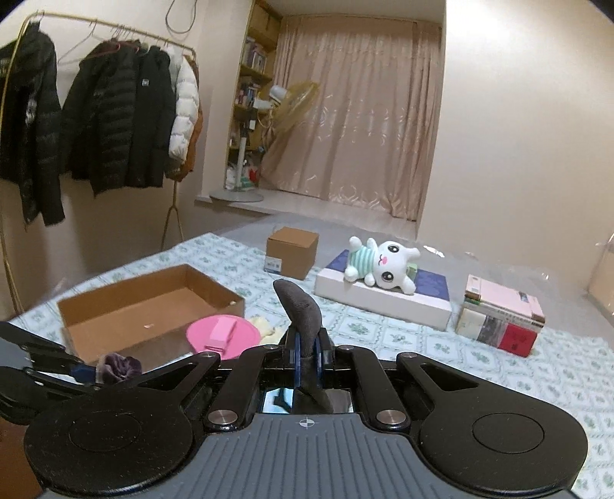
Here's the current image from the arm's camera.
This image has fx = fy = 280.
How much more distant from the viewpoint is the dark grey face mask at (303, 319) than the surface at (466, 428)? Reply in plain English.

0.06m.

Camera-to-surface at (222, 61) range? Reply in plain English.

The camera is 1.58m from the surface at (222, 61).

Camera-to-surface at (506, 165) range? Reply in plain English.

Roughly 1.16m.

